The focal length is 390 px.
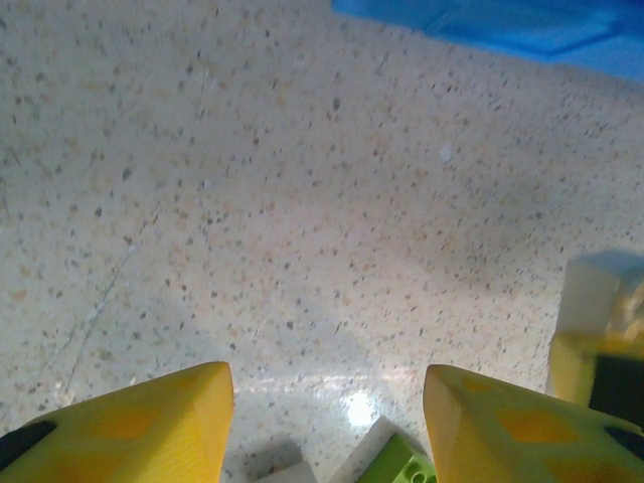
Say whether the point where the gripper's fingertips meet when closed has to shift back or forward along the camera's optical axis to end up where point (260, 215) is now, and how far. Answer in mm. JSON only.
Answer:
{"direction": "forward", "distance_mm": 82}

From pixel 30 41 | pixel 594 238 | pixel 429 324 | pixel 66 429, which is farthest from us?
pixel 594 238

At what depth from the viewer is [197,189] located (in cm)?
16.5

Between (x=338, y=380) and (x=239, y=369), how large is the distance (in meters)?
0.05

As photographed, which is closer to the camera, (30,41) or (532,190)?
(30,41)

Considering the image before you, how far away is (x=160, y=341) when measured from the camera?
168 mm

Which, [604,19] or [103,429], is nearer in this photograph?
[103,429]

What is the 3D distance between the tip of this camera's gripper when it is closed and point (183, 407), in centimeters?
3.6

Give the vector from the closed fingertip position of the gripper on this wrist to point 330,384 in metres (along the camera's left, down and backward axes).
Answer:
(-0.003, 0.038, -0.104)

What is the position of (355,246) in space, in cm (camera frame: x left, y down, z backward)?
(-1.6, 0.2, -19.1)

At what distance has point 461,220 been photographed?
0.21m

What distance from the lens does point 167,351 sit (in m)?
0.17

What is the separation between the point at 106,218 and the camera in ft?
0.51

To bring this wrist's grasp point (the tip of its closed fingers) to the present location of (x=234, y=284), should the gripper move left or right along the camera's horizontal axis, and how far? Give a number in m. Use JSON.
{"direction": "left", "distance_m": 0.040}

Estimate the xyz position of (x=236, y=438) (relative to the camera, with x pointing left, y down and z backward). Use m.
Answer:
(0.040, 0.094, -0.185)

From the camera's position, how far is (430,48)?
19.0cm

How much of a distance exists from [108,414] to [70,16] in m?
0.15

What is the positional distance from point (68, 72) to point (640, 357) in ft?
0.72

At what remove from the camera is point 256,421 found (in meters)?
0.19

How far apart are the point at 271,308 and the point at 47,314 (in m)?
0.09

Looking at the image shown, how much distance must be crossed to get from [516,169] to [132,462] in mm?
222

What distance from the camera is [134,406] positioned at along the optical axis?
7.0cm

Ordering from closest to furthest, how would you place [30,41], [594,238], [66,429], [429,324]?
[66,429], [30,41], [429,324], [594,238]

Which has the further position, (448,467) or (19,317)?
(19,317)

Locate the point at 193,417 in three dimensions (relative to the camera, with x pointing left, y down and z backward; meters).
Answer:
(0.023, 0.031, -0.069)

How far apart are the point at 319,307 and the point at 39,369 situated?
0.12m

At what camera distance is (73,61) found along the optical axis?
145 mm
